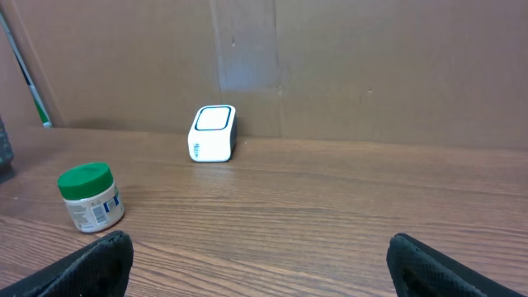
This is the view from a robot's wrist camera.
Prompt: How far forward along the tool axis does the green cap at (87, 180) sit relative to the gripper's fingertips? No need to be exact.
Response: 10 inches along the approach axis.

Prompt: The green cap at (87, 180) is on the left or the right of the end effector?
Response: My answer: left.

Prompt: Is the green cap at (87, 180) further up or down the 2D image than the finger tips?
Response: In the 2D image, the green cap at (87, 180) appears further up.

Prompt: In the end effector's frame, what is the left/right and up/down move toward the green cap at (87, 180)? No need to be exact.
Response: Shift 10 inches left and 5 inches down.

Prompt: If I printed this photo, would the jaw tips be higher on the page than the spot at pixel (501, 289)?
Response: Yes.

